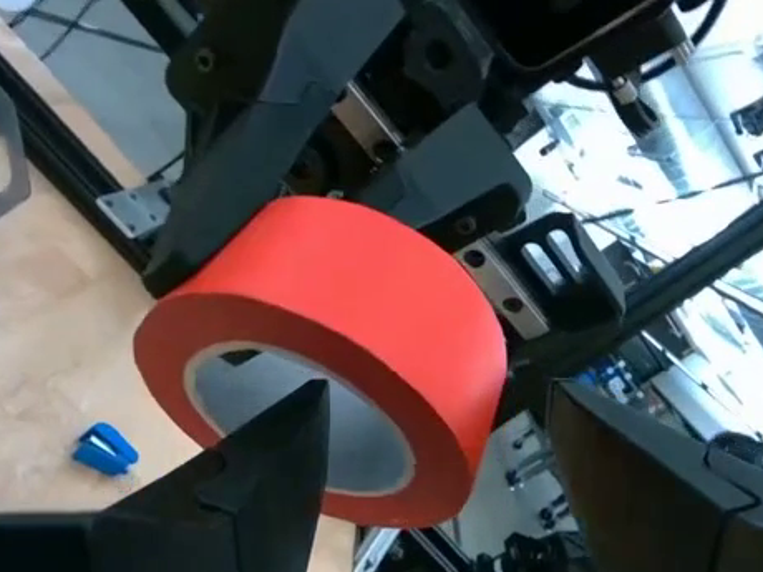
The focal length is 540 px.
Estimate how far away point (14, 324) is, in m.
0.383
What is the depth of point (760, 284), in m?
3.775
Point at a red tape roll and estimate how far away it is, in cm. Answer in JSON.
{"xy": [329, 290], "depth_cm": 7.1}
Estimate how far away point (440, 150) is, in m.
0.123
